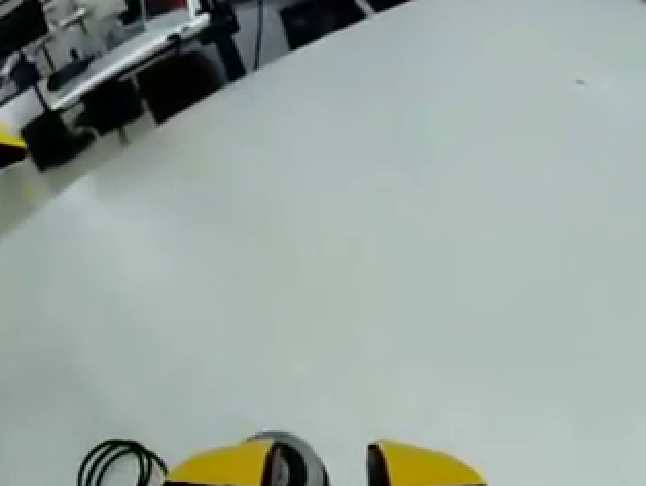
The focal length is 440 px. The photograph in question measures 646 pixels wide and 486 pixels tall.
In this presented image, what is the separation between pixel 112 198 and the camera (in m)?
0.43

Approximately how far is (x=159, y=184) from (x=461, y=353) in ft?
1.11

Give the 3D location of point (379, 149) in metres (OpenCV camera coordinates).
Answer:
(0.047, -0.078, 0.357)

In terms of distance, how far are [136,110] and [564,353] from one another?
3248mm

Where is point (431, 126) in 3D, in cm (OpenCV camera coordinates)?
(9.5, -10.2, 36.6)

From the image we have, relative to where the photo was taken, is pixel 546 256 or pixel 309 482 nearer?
pixel 309 482

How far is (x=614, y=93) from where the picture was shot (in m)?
0.34

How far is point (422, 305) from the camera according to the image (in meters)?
0.22

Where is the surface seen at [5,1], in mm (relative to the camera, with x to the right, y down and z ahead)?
(-3556, -2641, 3320)

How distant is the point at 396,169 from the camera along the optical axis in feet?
1.06

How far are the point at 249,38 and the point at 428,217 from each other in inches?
77.16

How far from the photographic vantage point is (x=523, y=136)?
0.32 m

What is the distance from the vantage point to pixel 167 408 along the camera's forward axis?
0.20 m

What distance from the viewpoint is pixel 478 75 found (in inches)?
17.18

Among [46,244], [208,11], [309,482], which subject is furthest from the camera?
[208,11]

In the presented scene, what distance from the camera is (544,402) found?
0.16m

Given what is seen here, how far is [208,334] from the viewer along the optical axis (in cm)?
24.0

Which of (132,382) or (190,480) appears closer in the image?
(190,480)

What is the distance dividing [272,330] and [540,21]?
650 mm

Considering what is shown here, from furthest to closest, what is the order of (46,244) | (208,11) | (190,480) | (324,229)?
(208,11), (46,244), (324,229), (190,480)

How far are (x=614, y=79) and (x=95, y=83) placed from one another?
651 millimetres

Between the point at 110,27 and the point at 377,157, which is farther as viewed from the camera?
the point at 110,27

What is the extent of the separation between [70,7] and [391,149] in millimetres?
5115
